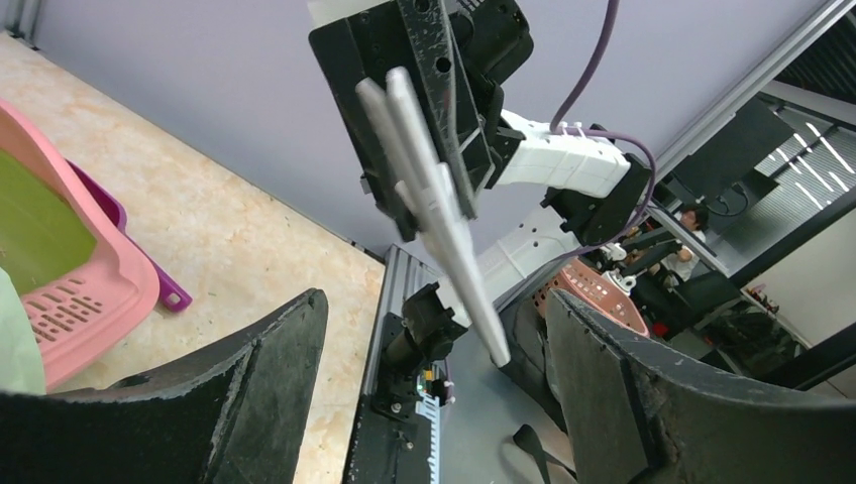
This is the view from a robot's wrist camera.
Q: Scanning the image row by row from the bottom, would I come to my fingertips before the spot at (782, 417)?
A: No.
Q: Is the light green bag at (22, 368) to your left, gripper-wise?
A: Yes.
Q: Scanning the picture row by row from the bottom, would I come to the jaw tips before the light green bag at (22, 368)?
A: No.
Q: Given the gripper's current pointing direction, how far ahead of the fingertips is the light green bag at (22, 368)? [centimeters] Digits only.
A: 3.1
